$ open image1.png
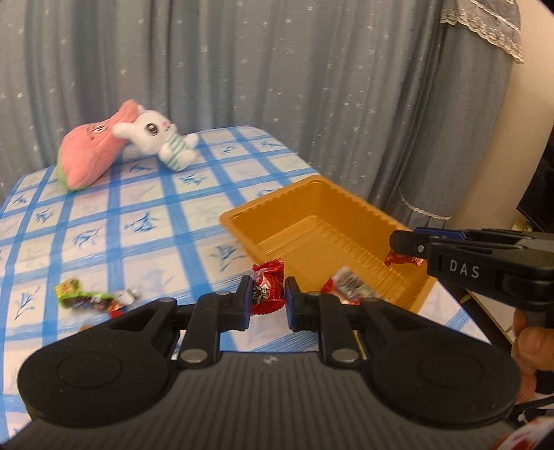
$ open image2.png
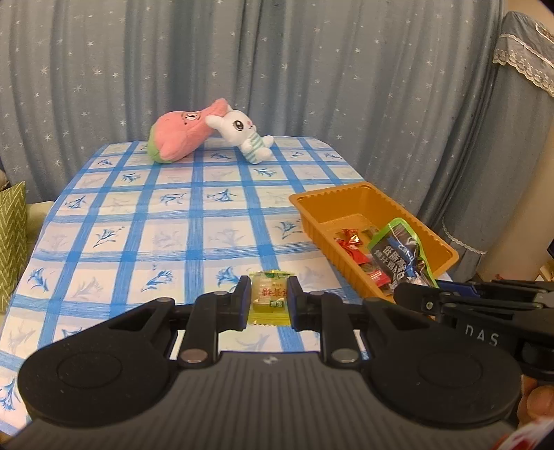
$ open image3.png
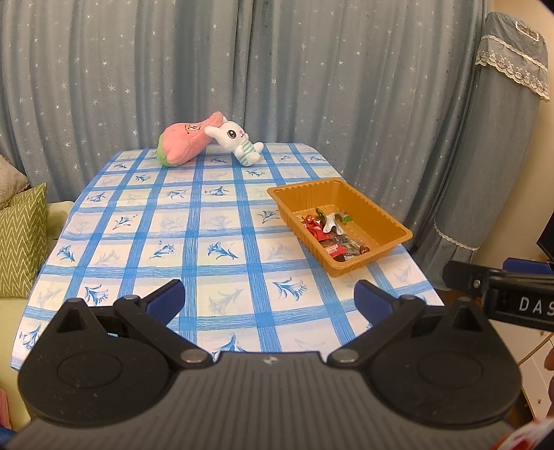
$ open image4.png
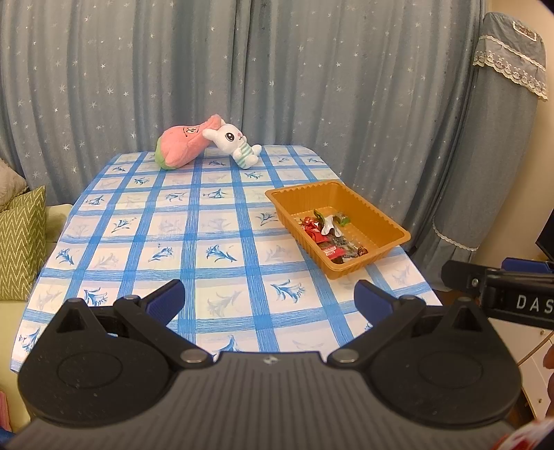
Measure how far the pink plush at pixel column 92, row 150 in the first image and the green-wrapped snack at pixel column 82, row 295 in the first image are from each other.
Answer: 0.327 metres
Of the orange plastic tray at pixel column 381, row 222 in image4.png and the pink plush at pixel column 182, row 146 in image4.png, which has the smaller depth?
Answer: The orange plastic tray
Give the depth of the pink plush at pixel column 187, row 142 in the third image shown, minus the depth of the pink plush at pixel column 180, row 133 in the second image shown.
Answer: 0.141 metres
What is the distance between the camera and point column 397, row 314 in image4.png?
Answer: 0.077 metres
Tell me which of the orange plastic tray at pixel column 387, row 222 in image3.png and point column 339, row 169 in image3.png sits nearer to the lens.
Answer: The orange plastic tray at pixel column 387, row 222 in image3.png
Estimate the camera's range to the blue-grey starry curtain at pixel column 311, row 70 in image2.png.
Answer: 0.831 metres
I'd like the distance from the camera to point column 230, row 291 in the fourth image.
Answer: 0.429 metres
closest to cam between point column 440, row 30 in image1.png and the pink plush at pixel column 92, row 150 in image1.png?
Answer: The pink plush at pixel column 92, row 150 in image1.png
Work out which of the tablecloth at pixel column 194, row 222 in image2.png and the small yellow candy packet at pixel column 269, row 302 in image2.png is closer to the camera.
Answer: The small yellow candy packet
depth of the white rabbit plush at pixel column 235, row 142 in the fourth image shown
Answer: 0.766 metres
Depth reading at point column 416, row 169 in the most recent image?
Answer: 1.214 metres
